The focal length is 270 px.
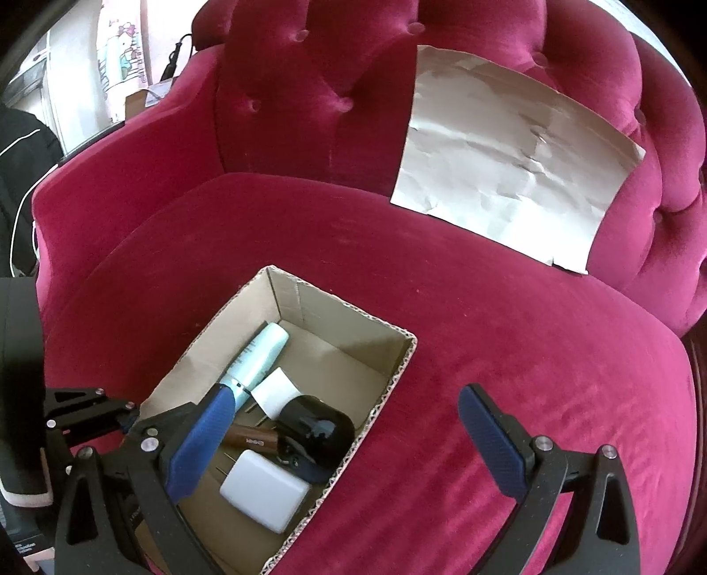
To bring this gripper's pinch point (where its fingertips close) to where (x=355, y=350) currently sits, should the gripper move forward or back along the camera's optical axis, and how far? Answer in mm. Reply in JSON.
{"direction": "forward", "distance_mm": 82}

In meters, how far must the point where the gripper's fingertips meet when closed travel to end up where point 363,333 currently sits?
0.06

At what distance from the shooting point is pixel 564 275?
11.09 inches

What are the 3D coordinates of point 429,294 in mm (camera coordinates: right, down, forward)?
(81, -13, 266)

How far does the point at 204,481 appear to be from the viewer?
157 millimetres

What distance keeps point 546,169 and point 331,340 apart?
13.43 inches

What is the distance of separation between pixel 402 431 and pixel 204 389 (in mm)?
154

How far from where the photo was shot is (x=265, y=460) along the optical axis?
153mm

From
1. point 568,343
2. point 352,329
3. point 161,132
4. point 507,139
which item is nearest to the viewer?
point 352,329

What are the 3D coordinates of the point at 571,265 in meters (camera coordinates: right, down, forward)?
(0.311, -0.058, 0.284)

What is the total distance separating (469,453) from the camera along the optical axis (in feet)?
0.58

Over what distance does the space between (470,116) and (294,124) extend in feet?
0.93

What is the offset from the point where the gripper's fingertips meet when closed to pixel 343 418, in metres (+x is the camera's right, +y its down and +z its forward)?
(-0.004, 0.030, 0.023)

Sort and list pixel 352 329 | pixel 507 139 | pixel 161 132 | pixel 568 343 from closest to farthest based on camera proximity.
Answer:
1. pixel 352 329
2. pixel 568 343
3. pixel 507 139
4. pixel 161 132

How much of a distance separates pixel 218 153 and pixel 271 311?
0.47 m

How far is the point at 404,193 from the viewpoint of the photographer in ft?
1.16

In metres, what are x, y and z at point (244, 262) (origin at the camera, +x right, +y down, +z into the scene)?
(-0.121, -0.051, 0.297)

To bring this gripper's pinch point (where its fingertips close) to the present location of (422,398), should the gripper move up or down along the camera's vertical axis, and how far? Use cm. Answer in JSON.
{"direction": "down", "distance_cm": 3.7}

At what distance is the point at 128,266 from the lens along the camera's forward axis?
11.94 inches

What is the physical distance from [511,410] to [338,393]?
0.15 metres

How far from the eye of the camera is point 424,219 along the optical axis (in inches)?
13.48

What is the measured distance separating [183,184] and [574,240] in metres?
0.68

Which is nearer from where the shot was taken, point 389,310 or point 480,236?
point 389,310

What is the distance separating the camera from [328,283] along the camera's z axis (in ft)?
0.91

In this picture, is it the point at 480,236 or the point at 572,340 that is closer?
the point at 572,340

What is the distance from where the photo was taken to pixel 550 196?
270 mm
